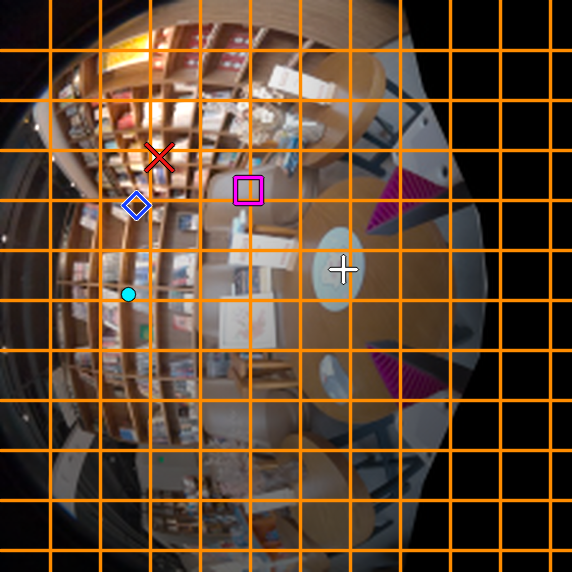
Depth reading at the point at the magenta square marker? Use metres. 1.32 m
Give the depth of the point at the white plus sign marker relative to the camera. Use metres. 0.50 m
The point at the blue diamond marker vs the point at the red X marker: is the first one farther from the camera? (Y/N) N
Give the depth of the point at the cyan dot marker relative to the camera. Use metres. 1.85 m
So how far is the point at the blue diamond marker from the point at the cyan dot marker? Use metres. 0.93 m
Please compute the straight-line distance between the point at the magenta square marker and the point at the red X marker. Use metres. 2.17 m
